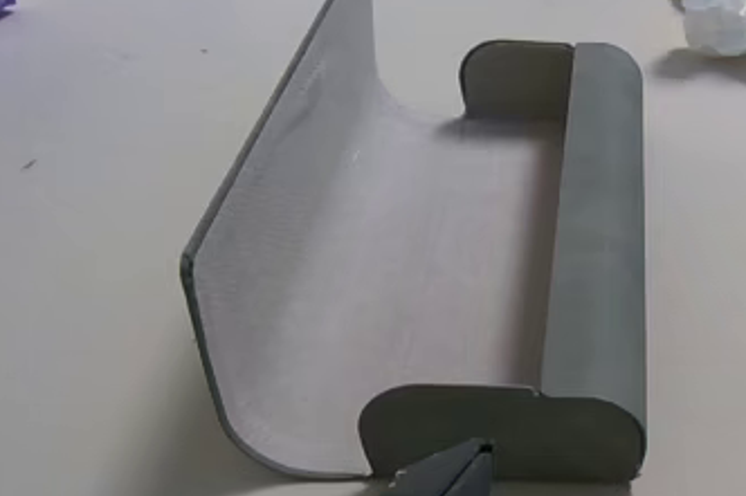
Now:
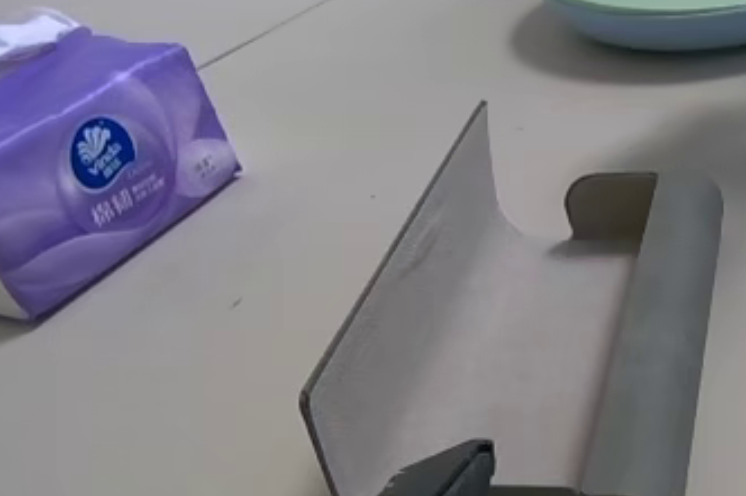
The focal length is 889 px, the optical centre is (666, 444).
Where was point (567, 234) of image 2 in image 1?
[459, 111]
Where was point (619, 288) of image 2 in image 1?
[531, 172]
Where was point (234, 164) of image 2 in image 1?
out of view
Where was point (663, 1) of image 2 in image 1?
out of view
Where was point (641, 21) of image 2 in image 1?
out of view
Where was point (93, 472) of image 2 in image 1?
out of view
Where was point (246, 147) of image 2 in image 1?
out of view
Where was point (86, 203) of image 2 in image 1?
out of view
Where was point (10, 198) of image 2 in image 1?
out of view
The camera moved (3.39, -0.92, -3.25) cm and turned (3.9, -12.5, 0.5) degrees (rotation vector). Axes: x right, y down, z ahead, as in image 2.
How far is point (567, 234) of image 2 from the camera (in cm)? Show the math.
In image 1: (459, 111)
Lens distortion: small
Without the rotation = (459, 111) rotated by (-3.9, 12.5, -0.5) degrees = (656, 187)
Parallax in x = 656 - 567 = 89 px
Pixels from centre = 656 - 666 = -10 px
Depth = (focal length × move right - pixels from centre × move ahead) / parallax = (889 × 3.39 - (-10) × (-3.25)) / 89 = (3013.71 - 32.5) / 89 = 2981.21 / 89 = 33.5 cm
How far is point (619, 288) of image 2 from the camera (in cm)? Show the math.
In image 1: (531, 172)
Lens distortion: small
Without the rotation = (531, 172) rotated by (-3.9, 12.5, -0.5) degrees = (725, 240)
Parallax in x = 725 - 619 = 106 px
Pixels from centre = 725 - 666 = 59 px
Depth = (focal length × move right - pixels from centre × move ahead) / parallax = (889 × 3.39 - 59 × (-3.25)) / 106 = (3013.71 - (-191.75)) / 106 = 3205.46 / 106 = 30.2 cm
